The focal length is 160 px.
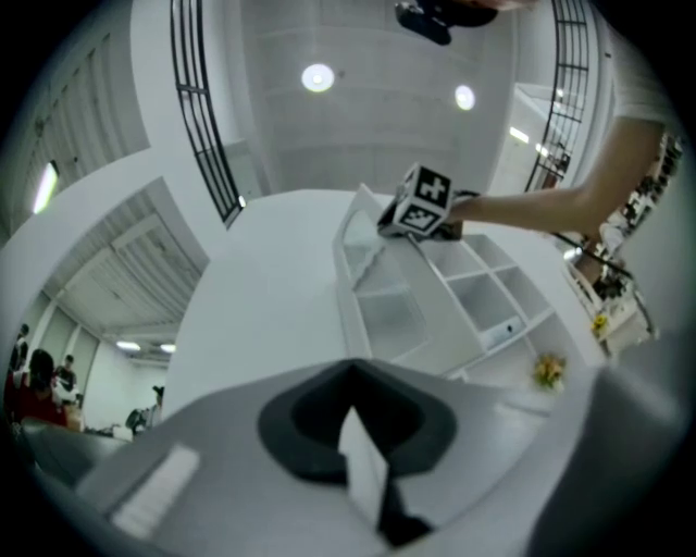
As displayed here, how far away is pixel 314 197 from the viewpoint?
188.4cm

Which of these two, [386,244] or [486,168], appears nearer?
[386,244]

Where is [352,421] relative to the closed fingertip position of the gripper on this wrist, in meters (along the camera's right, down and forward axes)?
(0.000, 0.451, 0.361)

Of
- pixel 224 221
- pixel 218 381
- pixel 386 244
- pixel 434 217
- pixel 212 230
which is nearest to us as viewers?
pixel 434 217

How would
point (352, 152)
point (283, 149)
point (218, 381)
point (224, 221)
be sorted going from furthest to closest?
1. point (352, 152)
2. point (283, 149)
3. point (224, 221)
4. point (218, 381)

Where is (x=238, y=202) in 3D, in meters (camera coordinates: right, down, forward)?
(-1.536, -1.053, 1.874)

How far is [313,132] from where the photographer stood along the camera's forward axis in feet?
10.212

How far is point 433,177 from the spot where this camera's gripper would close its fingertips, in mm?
239

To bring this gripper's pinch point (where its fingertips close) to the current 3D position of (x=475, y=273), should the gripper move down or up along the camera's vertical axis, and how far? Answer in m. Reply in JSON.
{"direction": "up", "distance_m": 0.079}

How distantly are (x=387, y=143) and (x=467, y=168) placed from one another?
266.1 centimetres

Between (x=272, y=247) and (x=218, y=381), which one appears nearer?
(x=218, y=381)

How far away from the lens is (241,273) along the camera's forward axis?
100.4cm

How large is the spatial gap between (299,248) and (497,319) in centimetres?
125.8

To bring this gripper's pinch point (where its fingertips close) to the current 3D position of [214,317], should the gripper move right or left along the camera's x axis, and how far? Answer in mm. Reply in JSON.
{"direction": "left", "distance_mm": 788}

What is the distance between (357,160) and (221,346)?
494.0 cm

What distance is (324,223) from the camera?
1405 millimetres

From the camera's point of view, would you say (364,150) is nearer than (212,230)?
No

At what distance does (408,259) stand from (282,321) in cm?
68.9

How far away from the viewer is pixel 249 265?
1.053m

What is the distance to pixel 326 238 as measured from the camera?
123.5 cm

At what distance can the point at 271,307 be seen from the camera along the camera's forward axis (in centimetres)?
82.0

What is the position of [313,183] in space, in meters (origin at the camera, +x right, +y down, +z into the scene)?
(-1.028, -2.691, 4.137)

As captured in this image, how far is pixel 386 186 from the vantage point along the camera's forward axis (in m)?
4.560

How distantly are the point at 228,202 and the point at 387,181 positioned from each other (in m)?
4.331

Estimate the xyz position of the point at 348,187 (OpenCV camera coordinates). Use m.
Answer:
(-0.058, -2.696, 4.435)

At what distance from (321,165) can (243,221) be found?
3.341 meters

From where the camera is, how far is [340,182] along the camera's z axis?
4.289 metres
